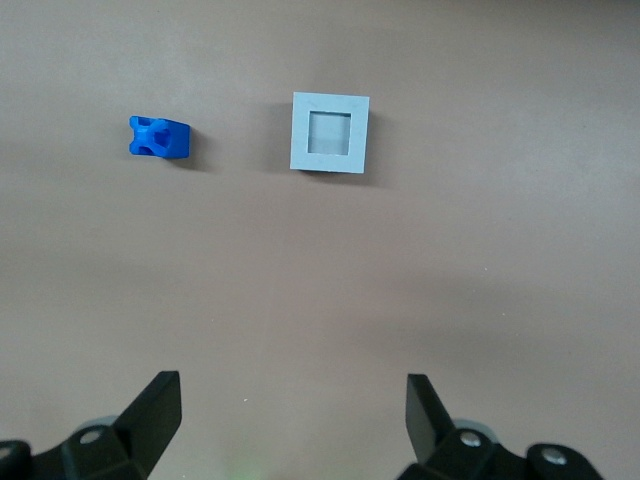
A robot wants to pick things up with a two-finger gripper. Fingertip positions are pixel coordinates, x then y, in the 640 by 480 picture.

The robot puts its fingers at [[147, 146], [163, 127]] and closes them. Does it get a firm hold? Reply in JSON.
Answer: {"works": false, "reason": "too_narrow"}

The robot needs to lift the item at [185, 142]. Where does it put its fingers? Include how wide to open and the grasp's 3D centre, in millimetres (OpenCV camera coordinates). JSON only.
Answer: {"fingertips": [[130, 160], [181, 113]], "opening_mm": 90, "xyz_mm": [-213, -130, 483]}

